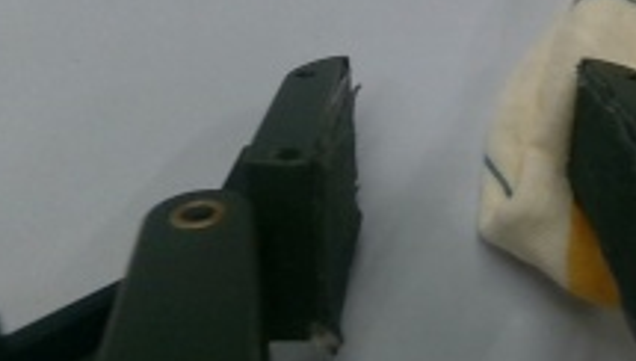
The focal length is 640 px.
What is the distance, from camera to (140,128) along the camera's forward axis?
0.12 meters

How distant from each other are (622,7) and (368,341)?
0.08 metres

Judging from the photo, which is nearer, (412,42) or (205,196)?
(205,196)

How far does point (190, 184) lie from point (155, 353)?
56 millimetres

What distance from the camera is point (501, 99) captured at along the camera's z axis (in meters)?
0.12

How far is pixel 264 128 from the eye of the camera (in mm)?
86

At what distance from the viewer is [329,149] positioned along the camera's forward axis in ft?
0.28

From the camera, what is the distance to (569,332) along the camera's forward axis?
0.337 feet

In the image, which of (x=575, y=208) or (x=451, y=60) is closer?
(x=575, y=208)

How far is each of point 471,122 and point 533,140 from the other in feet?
0.07

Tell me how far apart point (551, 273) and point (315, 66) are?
0.169ft

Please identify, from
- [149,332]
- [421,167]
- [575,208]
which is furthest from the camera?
[421,167]

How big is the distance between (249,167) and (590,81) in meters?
0.05

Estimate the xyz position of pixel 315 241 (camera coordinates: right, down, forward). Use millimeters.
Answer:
(0, 7, 80)

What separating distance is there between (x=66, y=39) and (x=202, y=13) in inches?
0.97

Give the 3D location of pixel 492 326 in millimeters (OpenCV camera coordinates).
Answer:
(29, 24, 103)

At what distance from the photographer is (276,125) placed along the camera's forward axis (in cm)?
8.7

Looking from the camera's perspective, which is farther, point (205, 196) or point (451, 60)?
point (451, 60)

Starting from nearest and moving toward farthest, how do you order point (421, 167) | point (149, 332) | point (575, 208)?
point (149, 332) < point (575, 208) < point (421, 167)

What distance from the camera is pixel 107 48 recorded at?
12.5 cm

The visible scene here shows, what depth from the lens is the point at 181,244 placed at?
0.07 meters

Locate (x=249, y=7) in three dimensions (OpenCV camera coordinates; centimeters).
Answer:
(-1.3, -3.4, 12.8)

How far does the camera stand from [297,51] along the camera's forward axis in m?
0.12
